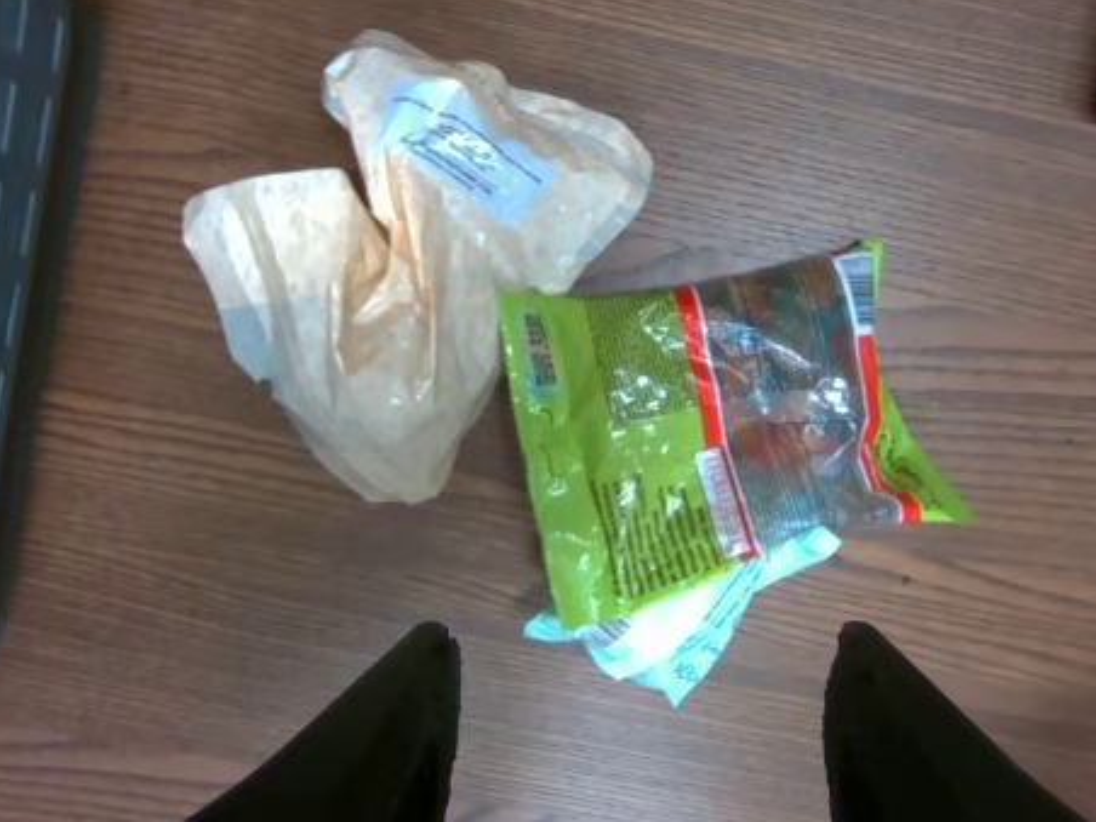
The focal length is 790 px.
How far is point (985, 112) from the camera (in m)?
0.368
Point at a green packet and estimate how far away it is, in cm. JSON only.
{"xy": [701, 435], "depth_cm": 33.7}
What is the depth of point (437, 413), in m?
0.325
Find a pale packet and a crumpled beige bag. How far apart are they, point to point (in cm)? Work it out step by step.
Pale packet: pixel (665, 641), depth ≈ 33.7 cm
Crumpled beige bag: pixel (401, 267), depth ≈ 30.2 cm
Gap across the image ≈ 18.6 cm
Depth gap = 33.7 − 30.2 = 3.5 cm
Straight-line distance = √(gap across the image² + depth gap²) = √(18.6² + 3.5²) = 18.9 cm
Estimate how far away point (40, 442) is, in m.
0.362
